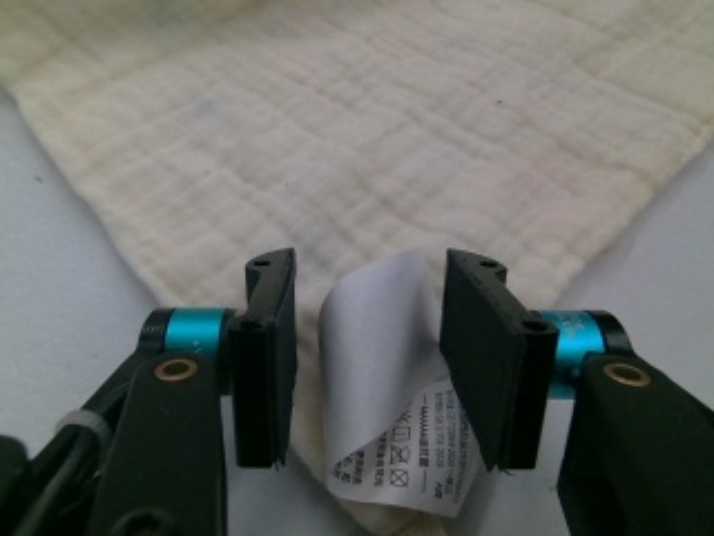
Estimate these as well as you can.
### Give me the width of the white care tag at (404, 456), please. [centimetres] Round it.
about 2 cm

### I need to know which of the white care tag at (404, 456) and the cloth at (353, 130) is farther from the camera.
the cloth

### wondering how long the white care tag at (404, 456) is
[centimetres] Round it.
about 4 cm

